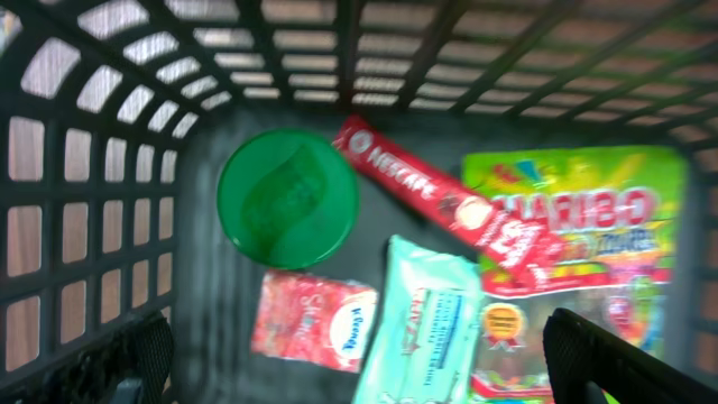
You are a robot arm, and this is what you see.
the red packet @ x=315, y=315, width
[A] 4.6 centimetres
[B] 7.3 centimetres

B

nearer the camera? the red packet @ x=315, y=315 or the basket
[A] the red packet
[B] the basket

B

Measure the straight-line distance from the basket @ x=101, y=144 to the red packet @ x=315, y=315.
[A] 15.3 centimetres
[B] 7.3 centimetres

A

